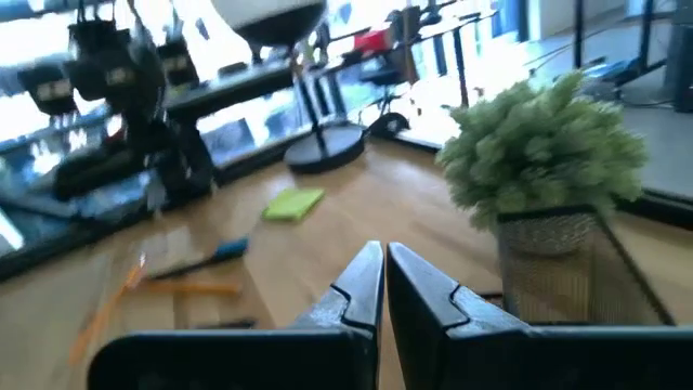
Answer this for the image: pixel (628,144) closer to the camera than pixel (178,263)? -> yes
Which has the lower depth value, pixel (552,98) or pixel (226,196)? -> pixel (552,98)
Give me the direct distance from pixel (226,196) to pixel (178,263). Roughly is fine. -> 192 millimetres
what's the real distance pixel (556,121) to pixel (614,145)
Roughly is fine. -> 44 millimetres
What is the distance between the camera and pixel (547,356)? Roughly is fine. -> 35 millimetres
